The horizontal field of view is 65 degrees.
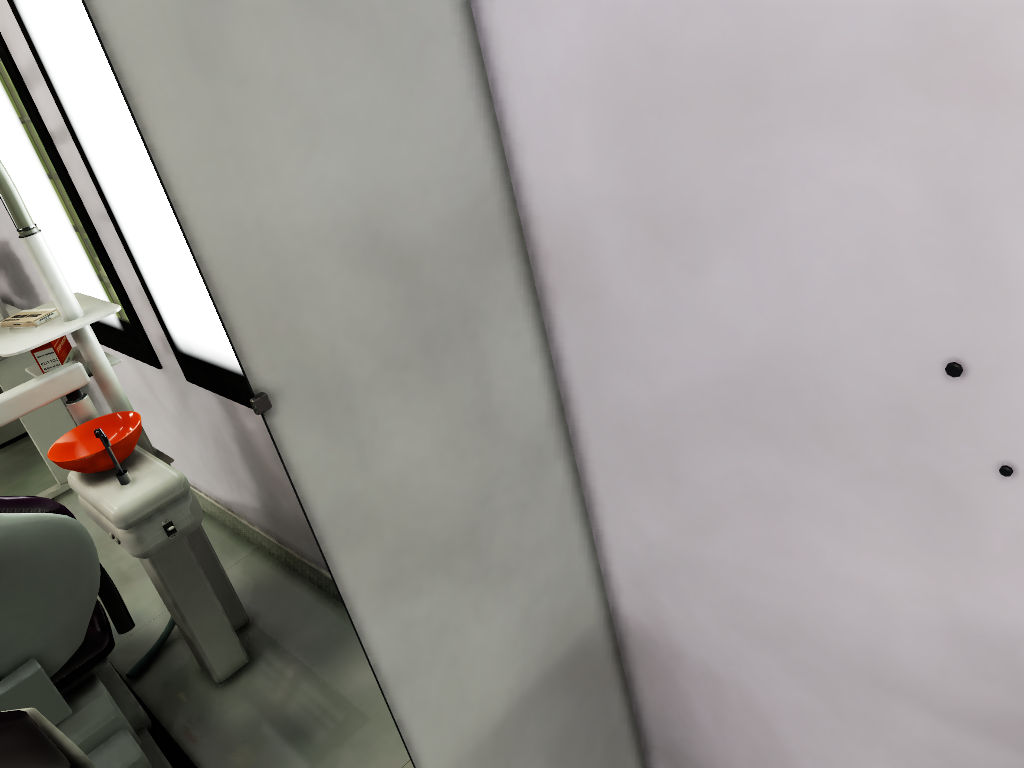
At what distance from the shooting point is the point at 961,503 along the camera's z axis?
85.2 cm

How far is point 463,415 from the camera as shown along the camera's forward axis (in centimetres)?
111.1

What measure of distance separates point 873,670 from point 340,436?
76.5 cm

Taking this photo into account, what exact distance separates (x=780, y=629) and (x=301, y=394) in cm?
75.4

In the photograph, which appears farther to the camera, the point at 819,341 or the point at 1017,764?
the point at 1017,764

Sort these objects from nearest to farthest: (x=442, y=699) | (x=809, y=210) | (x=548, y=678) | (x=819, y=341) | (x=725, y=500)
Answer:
(x=809, y=210), (x=819, y=341), (x=725, y=500), (x=442, y=699), (x=548, y=678)

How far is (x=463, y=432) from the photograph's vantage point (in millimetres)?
1117

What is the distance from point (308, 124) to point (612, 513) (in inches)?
30.03

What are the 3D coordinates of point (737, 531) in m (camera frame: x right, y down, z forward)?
(0.315, 0.206, 1.117)

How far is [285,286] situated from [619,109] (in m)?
0.428

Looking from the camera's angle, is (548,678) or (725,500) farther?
(548,678)

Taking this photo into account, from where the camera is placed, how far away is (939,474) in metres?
0.854

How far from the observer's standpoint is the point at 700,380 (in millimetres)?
1028

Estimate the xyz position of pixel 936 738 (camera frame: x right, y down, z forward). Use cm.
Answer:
(55.4, 46.3, 104.3)

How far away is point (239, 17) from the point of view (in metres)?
0.798

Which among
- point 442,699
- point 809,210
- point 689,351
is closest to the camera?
point 809,210

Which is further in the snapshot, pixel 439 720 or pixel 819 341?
pixel 439 720

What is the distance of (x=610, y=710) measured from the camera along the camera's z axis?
59.74 inches

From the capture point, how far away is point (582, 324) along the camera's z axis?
1.134 m

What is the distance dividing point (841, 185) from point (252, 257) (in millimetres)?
605

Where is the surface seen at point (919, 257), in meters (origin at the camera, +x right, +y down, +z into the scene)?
(0.386, -0.120, 0.757)

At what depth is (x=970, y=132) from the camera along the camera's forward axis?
677 millimetres

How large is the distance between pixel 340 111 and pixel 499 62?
0.231 metres
